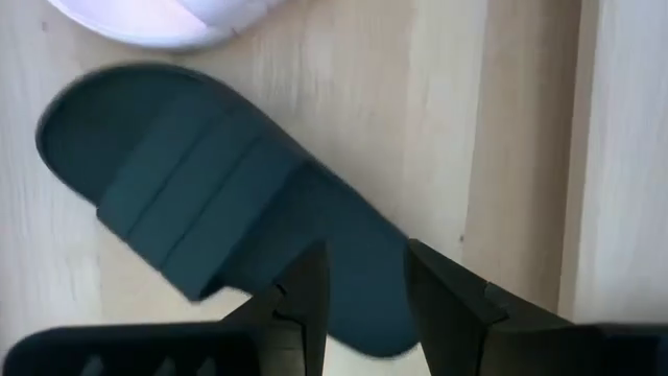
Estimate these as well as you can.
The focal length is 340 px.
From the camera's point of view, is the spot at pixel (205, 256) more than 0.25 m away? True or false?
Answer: false
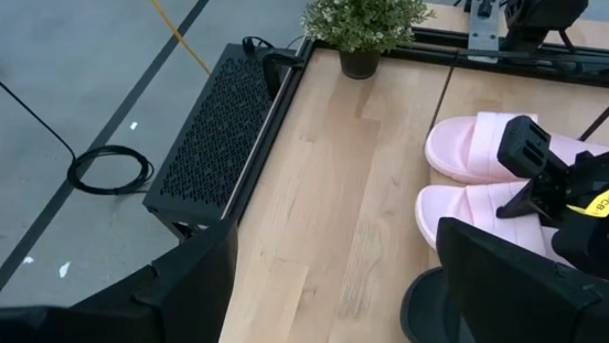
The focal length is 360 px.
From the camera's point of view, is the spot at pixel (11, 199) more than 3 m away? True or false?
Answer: false
